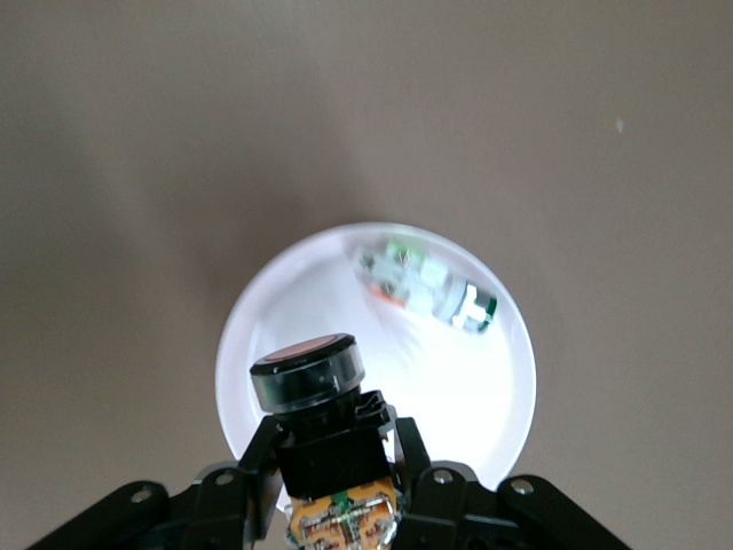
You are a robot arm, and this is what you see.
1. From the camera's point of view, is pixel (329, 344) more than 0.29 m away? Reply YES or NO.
NO
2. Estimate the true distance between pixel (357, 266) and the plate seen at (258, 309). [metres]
roughly 0.064 m
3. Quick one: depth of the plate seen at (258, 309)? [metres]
I'd estimate 0.259 m.
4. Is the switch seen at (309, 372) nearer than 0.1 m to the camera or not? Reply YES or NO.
NO
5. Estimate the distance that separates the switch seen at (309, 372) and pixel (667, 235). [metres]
About 0.251 m, straight-line.
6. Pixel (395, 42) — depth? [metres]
I'd estimate 0.266 m.
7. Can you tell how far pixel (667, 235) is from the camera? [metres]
Pixel (667, 235) sits about 0.272 m away.
